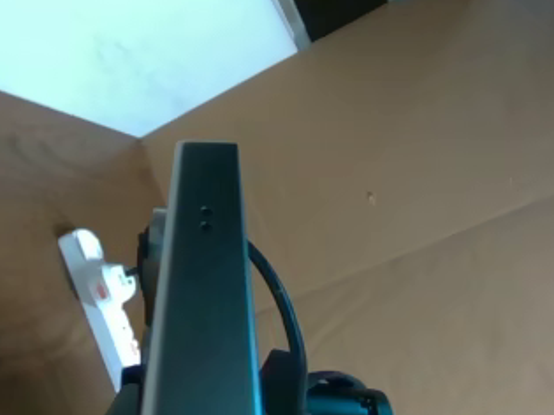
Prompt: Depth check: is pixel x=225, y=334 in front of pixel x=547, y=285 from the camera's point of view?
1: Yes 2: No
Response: 1

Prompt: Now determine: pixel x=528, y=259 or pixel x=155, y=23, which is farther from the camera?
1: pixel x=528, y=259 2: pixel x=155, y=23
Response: 1

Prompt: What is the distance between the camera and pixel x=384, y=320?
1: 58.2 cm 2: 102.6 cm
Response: 2

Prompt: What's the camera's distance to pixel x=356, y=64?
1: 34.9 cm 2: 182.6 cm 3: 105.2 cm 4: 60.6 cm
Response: 3

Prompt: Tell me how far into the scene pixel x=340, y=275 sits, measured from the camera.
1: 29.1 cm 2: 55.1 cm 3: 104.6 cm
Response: 3

